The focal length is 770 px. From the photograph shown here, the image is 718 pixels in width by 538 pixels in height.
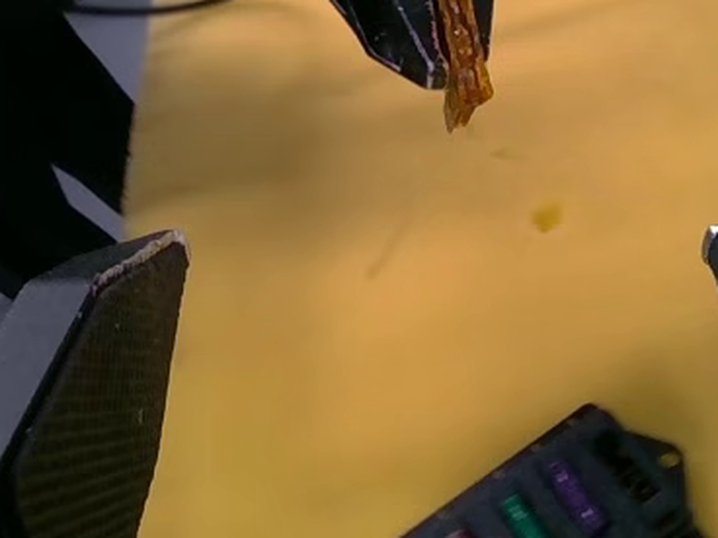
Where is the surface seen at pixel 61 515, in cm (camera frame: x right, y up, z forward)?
(-2.6, -2.1, 6.8)

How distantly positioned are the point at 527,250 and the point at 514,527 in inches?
3.95

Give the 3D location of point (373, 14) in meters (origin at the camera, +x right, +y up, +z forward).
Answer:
(0.002, 0.040, 0.116)

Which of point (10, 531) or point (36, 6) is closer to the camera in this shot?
point (10, 531)

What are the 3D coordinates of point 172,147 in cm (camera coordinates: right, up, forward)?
(-8.6, 5.6, 35.1)

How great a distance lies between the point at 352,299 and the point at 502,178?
72mm

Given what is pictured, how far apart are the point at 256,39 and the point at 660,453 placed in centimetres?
26.2

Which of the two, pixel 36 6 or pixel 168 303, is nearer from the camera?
pixel 168 303

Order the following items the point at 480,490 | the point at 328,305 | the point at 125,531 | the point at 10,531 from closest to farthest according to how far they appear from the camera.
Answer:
the point at 10,531 < the point at 125,531 < the point at 480,490 < the point at 328,305

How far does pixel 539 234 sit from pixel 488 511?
10.1 cm

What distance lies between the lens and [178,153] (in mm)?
349

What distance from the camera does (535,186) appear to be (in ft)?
0.906

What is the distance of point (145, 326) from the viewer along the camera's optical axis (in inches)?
3.51

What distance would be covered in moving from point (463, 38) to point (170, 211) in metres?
0.248

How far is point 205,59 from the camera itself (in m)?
0.373

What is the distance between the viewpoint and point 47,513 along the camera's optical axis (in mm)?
66

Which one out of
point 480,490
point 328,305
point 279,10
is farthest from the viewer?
point 279,10

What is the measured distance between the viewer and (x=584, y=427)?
211mm

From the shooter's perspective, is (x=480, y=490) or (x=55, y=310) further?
(x=480, y=490)

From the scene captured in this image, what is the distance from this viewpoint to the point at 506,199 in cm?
27.8

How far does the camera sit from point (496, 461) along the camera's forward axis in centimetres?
23.8

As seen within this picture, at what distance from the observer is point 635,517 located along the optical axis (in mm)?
194
